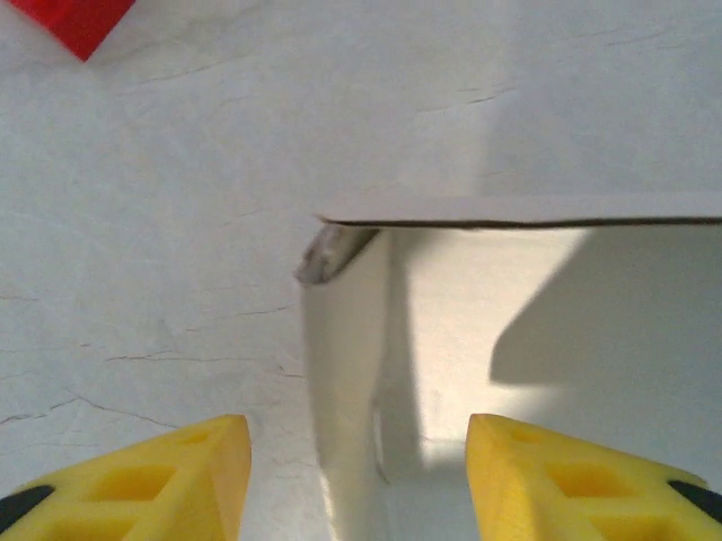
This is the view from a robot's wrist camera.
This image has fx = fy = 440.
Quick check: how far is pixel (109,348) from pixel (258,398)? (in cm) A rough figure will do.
5 centimetres
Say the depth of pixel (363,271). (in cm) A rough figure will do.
15 centimetres
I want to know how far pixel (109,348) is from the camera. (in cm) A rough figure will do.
15 centimetres
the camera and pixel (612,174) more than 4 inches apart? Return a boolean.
true
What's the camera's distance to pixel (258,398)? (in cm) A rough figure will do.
15 centimetres
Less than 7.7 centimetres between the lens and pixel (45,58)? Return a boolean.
false
